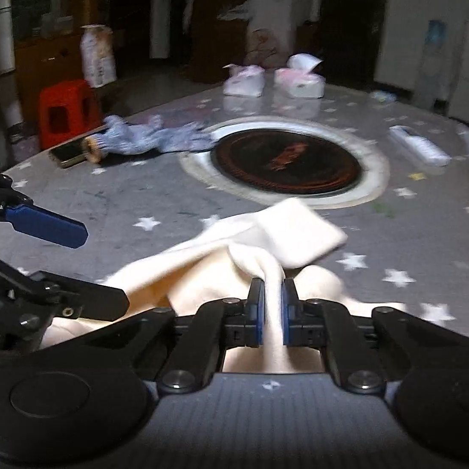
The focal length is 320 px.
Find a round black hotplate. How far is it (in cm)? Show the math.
Position in the image: (282, 162)
Edge pixels: (213, 150), (361, 175)
Apparent size = √((361 - 213)² + (175 - 150)²) = 150 px
Real size ≈ 22.4 cm
Depth = focal length · real size / apparent size = 320 · 22.4 / 150 = 47.8 cm
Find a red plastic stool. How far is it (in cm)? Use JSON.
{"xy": [68, 106], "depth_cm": 157.1}
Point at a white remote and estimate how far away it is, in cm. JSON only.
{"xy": [407, 137], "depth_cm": 57.8}
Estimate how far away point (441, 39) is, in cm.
355.0
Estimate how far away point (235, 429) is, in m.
0.042
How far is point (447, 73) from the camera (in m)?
3.721
